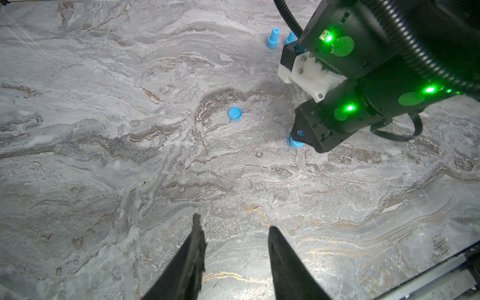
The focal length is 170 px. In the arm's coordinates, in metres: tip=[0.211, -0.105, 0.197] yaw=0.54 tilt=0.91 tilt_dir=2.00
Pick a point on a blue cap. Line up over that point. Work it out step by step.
Blue cap: at (272, 41)
Going straight down, the gripper lands at: (220, 228)
Gap right in the picture ≈ 0.116 m
Gap up in the picture ≈ 0.391 m
Picture right, in the arm's axes = (cos(yaw), sin(yaw)) = (cos(0.54), sin(0.54)) = (0.858, 0.514)
Picture up, in the arm's axes = (-sin(yaw), cos(yaw)) = (-0.514, 0.858)
Move = gap right * picture right + gap up * picture up = 0.116 * (0.858, 0.514) + 0.391 * (-0.514, 0.858) = (-0.101, 0.395) m
New position = tip + move = (0.211, -0.105) + (-0.101, 0.395) = (0.110, 0.290) m
Length of the move = sqrt((-0.101)^2 + 0.395^2) = 0.408 m
Lined up to begin with (within 0.02 m)? 0.408 >= 0.02, so no
